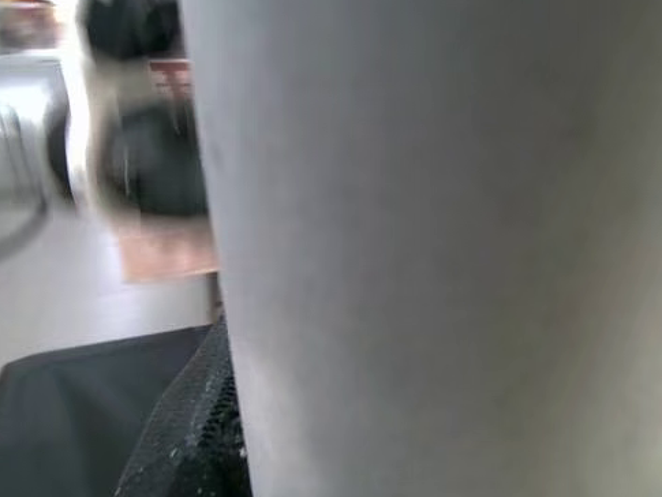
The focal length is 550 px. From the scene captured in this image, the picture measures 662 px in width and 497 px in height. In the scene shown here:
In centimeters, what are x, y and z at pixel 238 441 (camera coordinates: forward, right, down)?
(6.7, -1.1, 2.3)

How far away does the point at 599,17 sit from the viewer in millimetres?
39

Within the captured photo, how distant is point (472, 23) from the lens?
4.0 centimetres

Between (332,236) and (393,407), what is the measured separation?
1.8 cm

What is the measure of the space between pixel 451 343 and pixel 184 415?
35mm

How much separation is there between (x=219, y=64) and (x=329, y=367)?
0.103 feet

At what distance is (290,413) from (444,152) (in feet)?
0.11

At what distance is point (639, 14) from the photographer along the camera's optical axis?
0.04 meters

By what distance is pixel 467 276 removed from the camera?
0.158ft

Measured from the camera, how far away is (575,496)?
0.06m

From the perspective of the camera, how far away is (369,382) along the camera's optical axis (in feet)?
0.18

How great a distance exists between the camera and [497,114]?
43 millimetres

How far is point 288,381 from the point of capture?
6.0cm

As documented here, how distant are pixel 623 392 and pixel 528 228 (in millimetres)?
21

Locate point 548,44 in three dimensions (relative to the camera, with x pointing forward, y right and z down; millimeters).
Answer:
(40, 16, -15)

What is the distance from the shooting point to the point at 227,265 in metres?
0.06

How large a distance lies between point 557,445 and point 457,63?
0.127ft

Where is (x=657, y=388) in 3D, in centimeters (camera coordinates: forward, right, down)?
(5.4, 3.2, 1.4)
